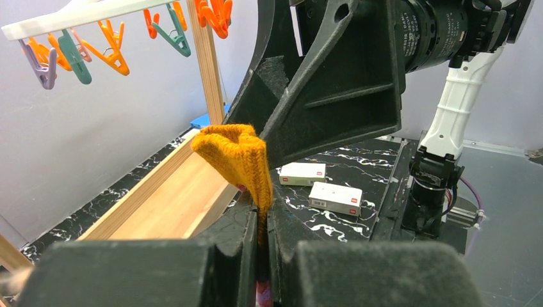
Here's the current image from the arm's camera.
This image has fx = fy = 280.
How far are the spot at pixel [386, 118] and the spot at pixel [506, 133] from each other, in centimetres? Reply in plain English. A string stretched from the spot at pixel [386, 118] to the spot at pixel [506, 133] would measure 79.9 centimetres.
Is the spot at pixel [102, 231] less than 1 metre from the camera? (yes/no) yes
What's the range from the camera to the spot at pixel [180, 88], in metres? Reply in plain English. The spot at pixel [180, 88] appears at a camera distance of 0.964 metres.
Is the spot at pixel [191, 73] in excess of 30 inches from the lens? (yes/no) yes
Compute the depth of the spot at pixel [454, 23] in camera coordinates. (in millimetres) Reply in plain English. The estimated depth of the spot at pixel [454, 23] from the camera is 209 millimetres.
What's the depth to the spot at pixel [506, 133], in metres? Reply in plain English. In this image, the depth of the spot at pixel [506, 133] is roughly 0.715 metres.
